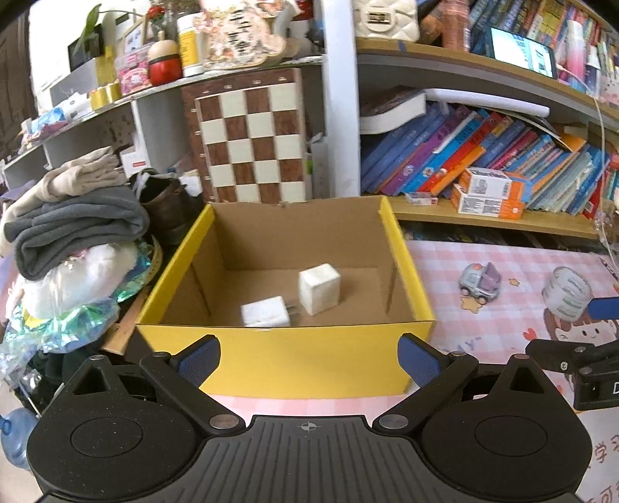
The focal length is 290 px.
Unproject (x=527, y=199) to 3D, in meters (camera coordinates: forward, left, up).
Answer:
(0.430, -0.420, 0.130)

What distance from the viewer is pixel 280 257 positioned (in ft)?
1.393

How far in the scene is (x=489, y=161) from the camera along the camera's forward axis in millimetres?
456

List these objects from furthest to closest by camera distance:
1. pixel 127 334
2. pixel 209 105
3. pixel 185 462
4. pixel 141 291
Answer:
pixel 141 291 → pixel 127 334 → pixel 209 105 → pixel 185 462

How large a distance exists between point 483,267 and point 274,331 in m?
0.309

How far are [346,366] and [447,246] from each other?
341mm

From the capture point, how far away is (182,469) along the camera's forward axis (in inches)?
1.67

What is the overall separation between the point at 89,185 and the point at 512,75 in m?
0.688

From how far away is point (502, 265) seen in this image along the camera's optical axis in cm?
41.6

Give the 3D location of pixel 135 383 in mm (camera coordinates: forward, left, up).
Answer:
(79, 59, -39)

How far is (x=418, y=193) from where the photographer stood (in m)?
0.512

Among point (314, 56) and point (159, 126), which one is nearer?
point (314, 56)

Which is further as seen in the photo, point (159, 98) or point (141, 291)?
point (159, 98)

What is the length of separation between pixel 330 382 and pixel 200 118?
1.106ft

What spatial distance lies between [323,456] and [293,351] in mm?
169

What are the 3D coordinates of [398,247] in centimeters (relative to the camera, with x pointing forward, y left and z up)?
(28.3, -8.9, 2.1)

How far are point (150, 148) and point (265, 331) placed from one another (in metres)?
0.542

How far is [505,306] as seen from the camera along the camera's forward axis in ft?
1.137

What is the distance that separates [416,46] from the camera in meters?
0.305

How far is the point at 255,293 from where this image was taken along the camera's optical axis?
401mm

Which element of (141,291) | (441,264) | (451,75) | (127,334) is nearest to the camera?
(127,334)

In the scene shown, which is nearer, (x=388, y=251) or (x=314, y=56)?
(x=388, y=251)

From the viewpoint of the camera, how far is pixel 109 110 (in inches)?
26.20
